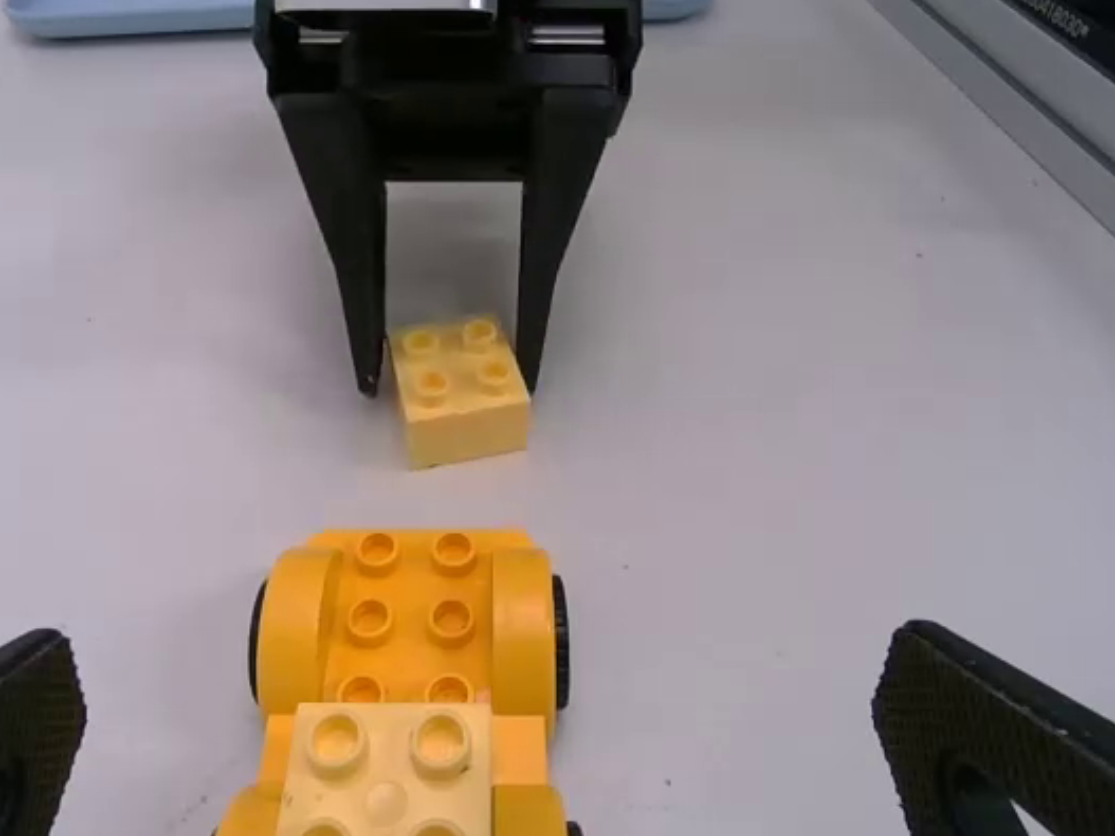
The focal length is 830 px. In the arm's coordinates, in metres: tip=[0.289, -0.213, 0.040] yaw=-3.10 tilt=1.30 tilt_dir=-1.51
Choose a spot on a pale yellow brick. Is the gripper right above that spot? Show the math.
Pale yellow brick: at (386, 801)
Spot straight below the gripper: (502, 810)
Gap right in the picture: about -0.017 m
Gap up in the picture: about 0.001 m
Picture right, in the arm's axes = (cos(yaw), sin(yaw)) = (cos(-3.10), sin(-3.10)) = (-0.999, -0.042)
Picture up, in the arm's axes = (-sin(yaw), cos(yaw)) = (0.042, -0.999)
Move = gap right * picture right + gap up * picture up = -0.017 * (-0.999, -0.042) + 0.001 * (0.042, -0.999) = (0.017, 0.000) m
Target = tip + move = (0.289, -0.213) + (0.017, 0.000) = (0.306, -0.213) m
Distance to move = sqrt(0.017^2 + 0.000^2) = 0.017 m
Lined up (within 0.02 m)? 0.017 < 0.02, so yes
